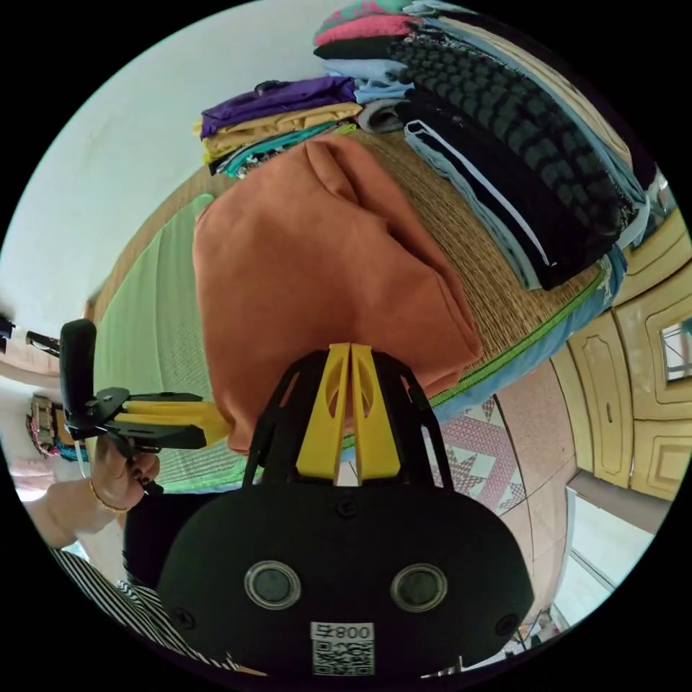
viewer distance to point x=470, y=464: 90.4 centimeters
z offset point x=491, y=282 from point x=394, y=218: 4.3 centimeters
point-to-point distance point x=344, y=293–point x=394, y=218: 13.9 centimeters
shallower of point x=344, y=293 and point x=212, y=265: point x=344, y=293
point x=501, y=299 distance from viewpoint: 29.3 centimeters
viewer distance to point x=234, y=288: 30.5 centimeters
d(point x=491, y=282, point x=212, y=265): 53.3 centimeters
